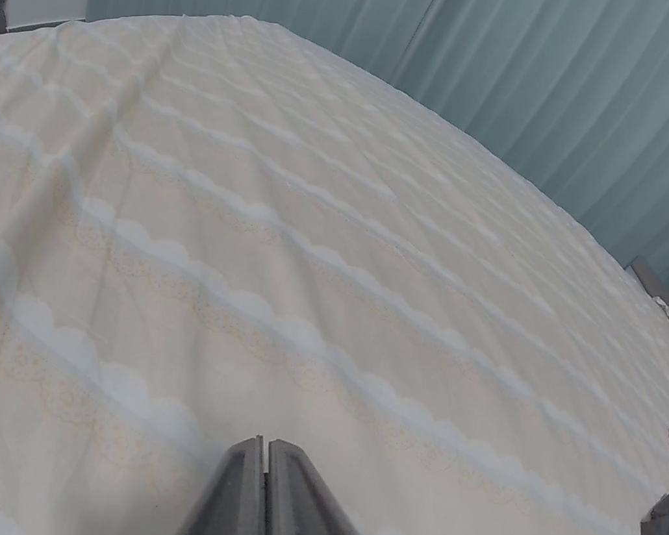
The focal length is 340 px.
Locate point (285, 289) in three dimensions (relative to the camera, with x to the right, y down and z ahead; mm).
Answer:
(-29, 13, 199)

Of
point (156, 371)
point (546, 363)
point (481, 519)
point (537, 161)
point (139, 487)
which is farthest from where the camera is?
point (537, 161)

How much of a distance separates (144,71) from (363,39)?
3.537ft

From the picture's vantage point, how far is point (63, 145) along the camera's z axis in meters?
0.185

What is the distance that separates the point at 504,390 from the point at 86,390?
0.892 feet

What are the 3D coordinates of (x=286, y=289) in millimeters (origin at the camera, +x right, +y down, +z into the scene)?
(-28, 13, 200)

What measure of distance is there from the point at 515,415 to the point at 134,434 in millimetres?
252

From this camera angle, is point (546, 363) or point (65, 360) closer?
point (65, 360)

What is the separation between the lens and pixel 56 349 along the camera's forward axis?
0.110 metres

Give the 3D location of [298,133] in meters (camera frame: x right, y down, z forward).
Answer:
(-0.037, -0.153, 0.369)

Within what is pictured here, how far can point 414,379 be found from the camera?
0.205 m

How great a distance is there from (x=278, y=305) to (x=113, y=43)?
426mm

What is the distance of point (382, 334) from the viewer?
0.714ft

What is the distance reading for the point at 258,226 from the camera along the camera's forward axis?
226 mm

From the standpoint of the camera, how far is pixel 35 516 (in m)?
0.070

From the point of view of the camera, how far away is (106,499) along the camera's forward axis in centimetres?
8.8

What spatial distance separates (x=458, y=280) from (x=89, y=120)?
346mm

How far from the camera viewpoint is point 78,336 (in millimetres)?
120

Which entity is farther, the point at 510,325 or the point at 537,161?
the point at 537,161

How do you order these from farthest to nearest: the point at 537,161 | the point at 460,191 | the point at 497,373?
the point at 537,161, the point at 460,191, the point at 497,373

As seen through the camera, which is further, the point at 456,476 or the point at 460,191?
the point at 460,191

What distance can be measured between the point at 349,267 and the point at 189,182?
0.131 meters

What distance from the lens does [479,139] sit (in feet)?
4.014
